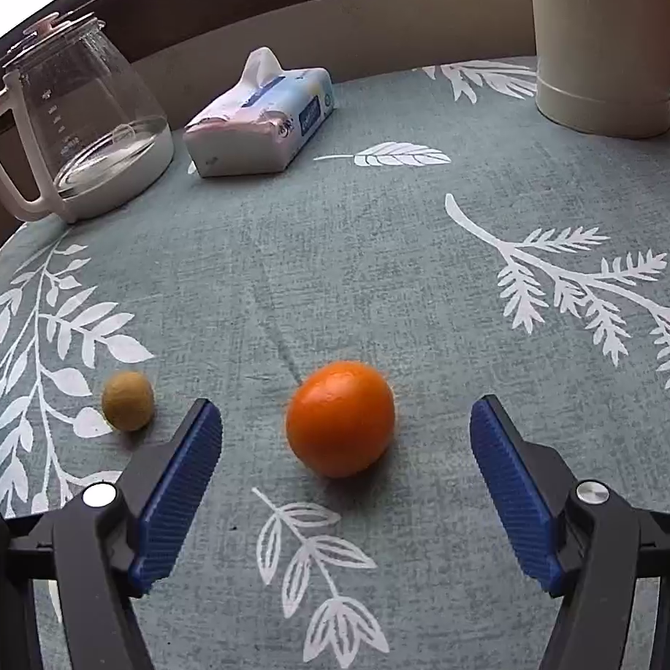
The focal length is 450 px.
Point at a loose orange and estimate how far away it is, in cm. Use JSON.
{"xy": [339, 418], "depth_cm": 14.3}
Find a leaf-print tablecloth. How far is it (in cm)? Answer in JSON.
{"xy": [569, 185], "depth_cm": 24.7}
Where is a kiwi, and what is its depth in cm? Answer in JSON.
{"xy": [127, 400], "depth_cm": 18.1}
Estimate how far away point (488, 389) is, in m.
0.166
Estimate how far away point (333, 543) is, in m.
0.137
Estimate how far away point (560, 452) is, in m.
0.139
